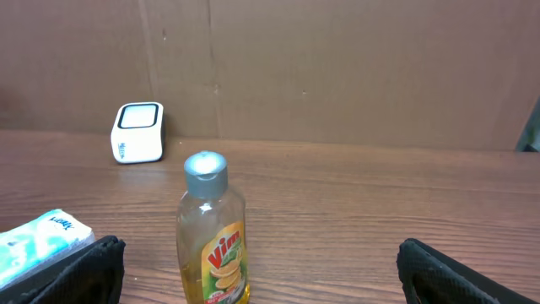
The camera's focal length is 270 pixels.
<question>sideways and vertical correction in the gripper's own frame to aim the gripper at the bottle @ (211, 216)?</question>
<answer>Move the gripper 4cm left and 6cm down.</answer>
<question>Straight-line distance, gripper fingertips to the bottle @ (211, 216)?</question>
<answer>I estimate 12cm.</answer>
